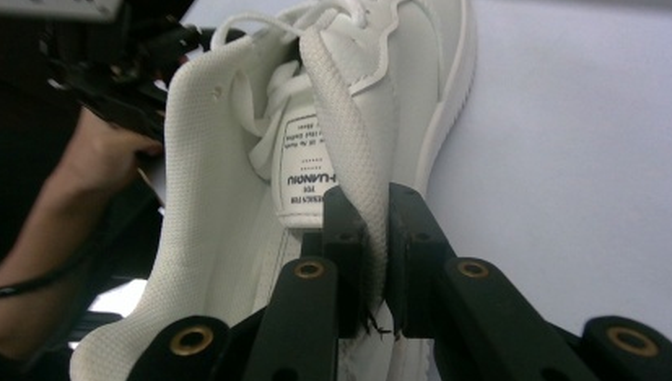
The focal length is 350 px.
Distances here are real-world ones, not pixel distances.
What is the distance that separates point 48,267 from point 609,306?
452 mm

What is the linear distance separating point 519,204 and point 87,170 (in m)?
0.338

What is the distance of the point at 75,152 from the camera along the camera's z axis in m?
0.305

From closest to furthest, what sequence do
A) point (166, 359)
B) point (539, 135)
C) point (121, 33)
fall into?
point (166, 359) < point (539, 135) < point (121, 33)

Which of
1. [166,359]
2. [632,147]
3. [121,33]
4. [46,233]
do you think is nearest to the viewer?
[166,359]

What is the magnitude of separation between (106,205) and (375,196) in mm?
353

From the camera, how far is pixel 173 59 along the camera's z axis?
29.5cm

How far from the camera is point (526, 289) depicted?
14.6cm

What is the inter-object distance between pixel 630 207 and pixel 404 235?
0.117 meters

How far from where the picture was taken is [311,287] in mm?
66

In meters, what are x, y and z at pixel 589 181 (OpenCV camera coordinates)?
(0.107, -0.004, 0.147)

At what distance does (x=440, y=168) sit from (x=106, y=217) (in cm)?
34.7

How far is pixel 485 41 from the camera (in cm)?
19.6

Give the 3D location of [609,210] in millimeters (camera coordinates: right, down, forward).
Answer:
(110, 8, 140)

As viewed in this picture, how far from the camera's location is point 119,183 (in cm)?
33.5

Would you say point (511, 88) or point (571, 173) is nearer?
point (571, 173)

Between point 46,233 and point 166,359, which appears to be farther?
point 46,233

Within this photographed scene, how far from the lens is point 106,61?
0.244 m

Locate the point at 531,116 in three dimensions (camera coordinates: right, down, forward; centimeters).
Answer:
(9.4, -3.6, 16.9)

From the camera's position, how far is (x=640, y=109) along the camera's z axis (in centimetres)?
14.6

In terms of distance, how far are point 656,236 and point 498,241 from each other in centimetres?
5.4

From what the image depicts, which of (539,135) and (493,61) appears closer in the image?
(539,135)

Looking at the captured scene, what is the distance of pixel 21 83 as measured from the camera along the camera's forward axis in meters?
0.929
